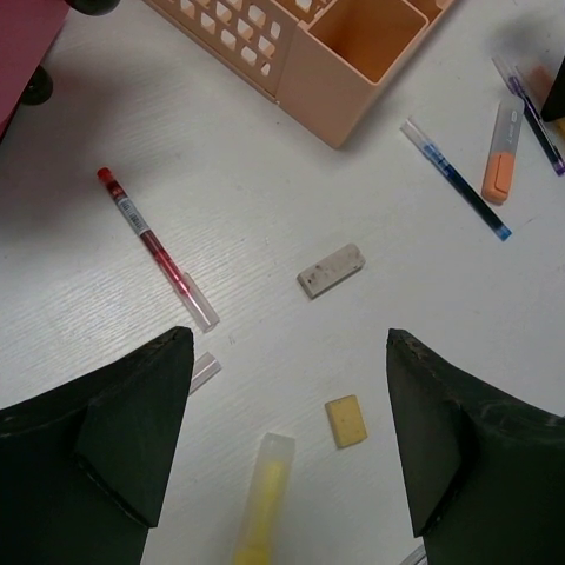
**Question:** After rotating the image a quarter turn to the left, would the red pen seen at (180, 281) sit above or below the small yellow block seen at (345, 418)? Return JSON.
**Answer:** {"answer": "below"}

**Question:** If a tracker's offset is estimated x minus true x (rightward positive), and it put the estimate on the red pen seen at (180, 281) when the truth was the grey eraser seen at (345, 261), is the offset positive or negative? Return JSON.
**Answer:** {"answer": "negative"}

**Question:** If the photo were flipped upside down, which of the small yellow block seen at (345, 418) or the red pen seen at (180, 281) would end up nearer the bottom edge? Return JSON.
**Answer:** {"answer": "the red pen"}

